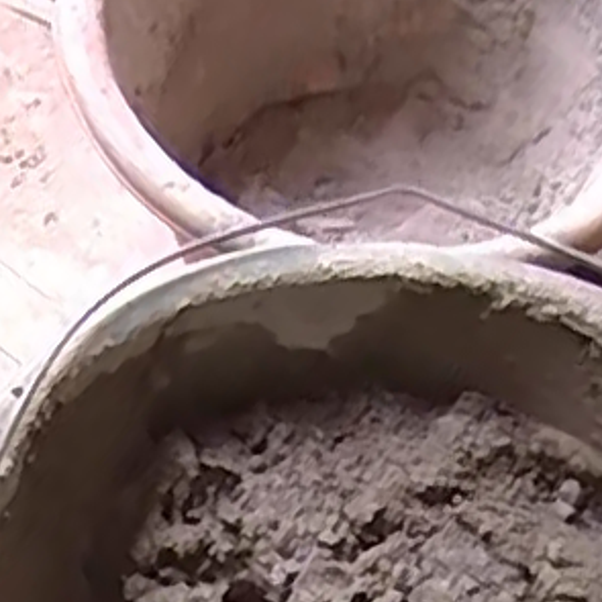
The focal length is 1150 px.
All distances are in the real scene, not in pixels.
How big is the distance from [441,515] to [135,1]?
0.256 metres

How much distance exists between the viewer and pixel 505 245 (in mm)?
370

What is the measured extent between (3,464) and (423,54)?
0.345 metres

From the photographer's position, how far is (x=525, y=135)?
0.556 meters

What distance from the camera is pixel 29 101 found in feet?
2.129

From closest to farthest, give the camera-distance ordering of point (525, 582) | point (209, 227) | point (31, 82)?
point (525, 582), point (209, 227), point (31, 82)

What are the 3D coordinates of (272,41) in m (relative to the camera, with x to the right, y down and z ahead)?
(-0.015, -0.128, 0.577)

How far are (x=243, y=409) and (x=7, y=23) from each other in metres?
0.407

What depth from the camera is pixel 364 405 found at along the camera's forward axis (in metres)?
0.379

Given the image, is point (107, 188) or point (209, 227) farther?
point (107, 188)

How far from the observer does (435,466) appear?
1.191ft

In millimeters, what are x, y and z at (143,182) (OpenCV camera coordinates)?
(-53, -40, 389)

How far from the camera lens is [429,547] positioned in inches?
13.91

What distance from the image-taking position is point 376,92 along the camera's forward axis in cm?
58.9

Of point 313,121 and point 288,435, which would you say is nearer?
point 288,435

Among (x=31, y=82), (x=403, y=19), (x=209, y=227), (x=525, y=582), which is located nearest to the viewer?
(x=525, y=582)

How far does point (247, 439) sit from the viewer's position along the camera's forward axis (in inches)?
14.63

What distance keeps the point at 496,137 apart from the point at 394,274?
0.234 m

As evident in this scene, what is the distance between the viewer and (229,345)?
0.361m

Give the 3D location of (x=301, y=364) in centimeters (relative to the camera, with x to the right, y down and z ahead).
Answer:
(0.0, 2.1, 37.7)

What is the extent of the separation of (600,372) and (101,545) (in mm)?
164

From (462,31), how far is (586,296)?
25.4 cm

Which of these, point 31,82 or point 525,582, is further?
point 31,82
